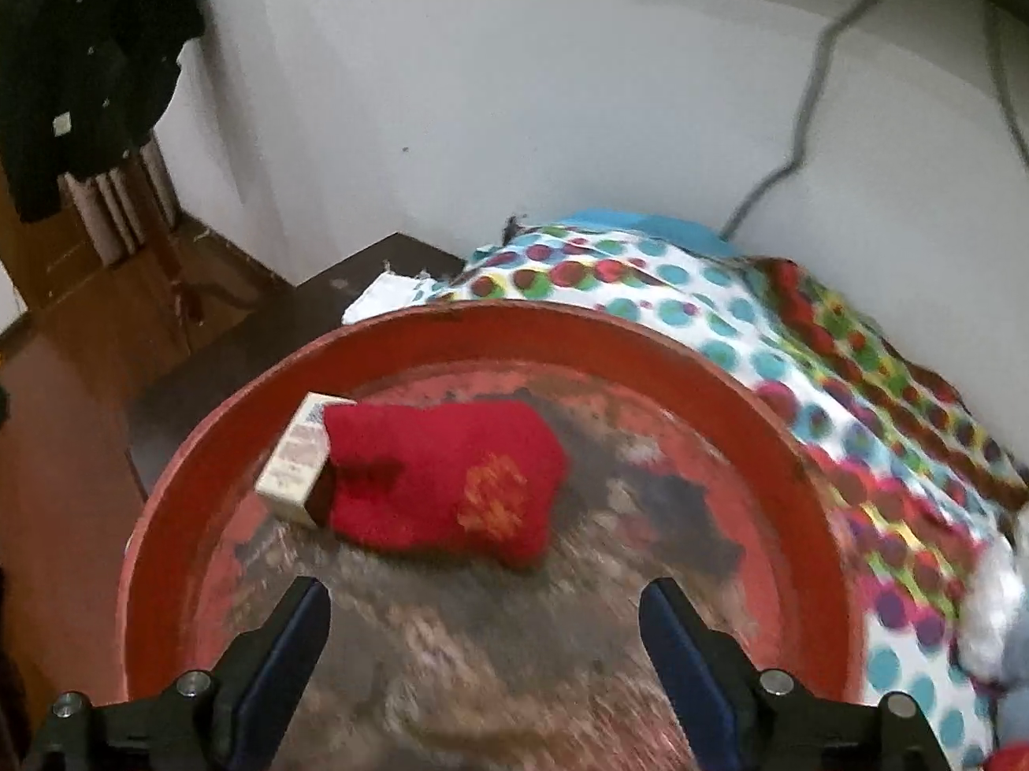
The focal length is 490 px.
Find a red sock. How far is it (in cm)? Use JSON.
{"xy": [448, 476], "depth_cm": 18.6}
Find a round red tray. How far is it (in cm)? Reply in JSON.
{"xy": [619, 380], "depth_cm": 26.8}
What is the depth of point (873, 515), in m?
0.211
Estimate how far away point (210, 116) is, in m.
0.951
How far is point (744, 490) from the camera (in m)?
0.223
